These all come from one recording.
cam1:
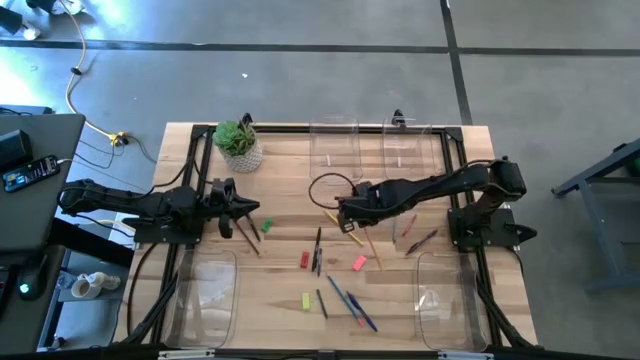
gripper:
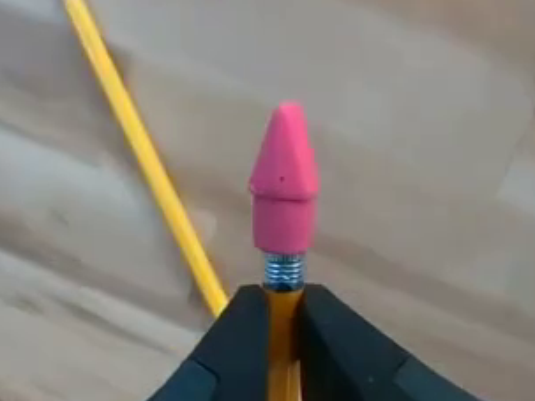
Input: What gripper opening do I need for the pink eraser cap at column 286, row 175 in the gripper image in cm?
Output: 1.2 centimeters.
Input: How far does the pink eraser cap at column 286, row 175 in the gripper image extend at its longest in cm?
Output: 2.6 centimeters.
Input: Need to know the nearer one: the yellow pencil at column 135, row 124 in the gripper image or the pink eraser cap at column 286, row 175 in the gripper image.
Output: The pink eraser cap.
